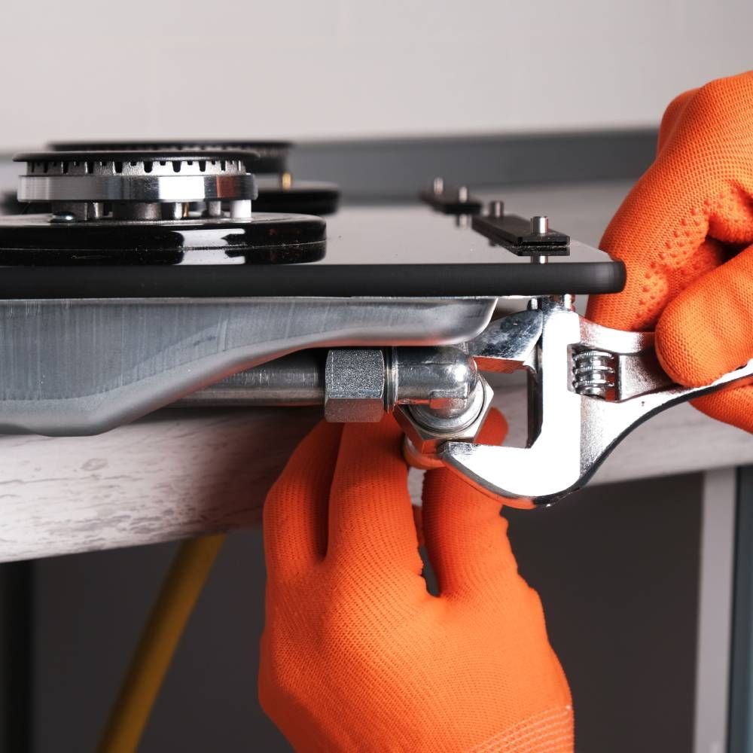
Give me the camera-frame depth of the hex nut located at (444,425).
48.6 cm.
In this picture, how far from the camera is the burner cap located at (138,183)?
50.0 cm.
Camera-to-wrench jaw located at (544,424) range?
49.1 cm.
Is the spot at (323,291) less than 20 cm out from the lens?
Nope.
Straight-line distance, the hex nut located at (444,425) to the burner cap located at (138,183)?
12.5 cm.
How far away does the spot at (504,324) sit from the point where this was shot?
48.2 cm.
